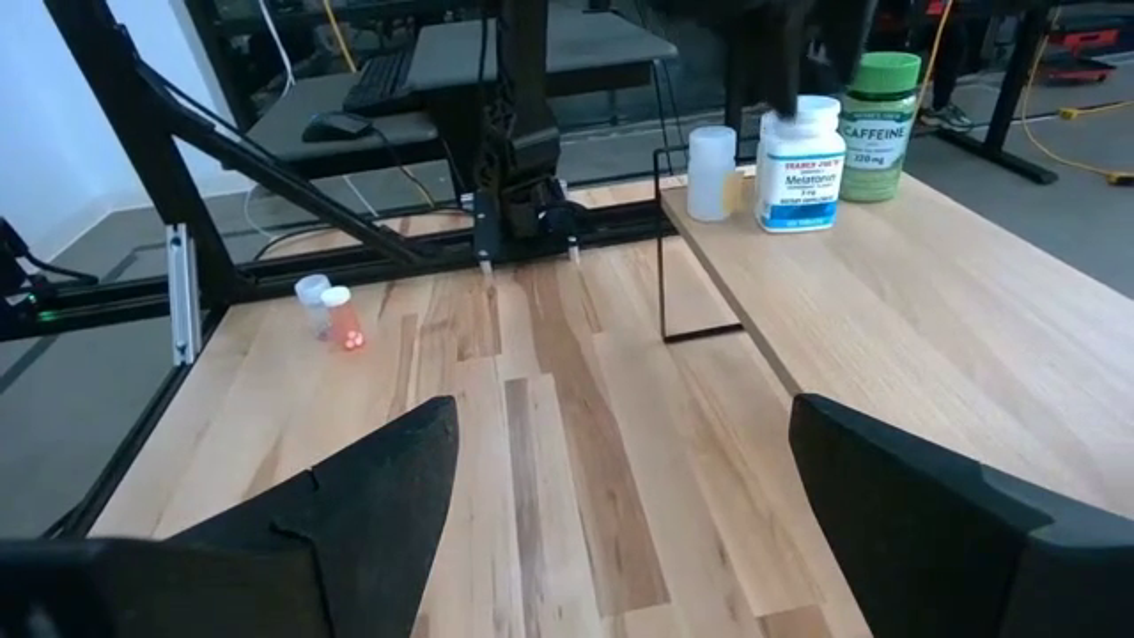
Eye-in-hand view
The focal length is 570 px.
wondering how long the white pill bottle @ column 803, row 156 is 0.085 metres
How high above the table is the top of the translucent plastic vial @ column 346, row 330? 0.058 metres
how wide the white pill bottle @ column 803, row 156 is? 0.051 metres
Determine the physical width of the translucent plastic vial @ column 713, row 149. 0.032 metres
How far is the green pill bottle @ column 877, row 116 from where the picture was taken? 0.382 metres
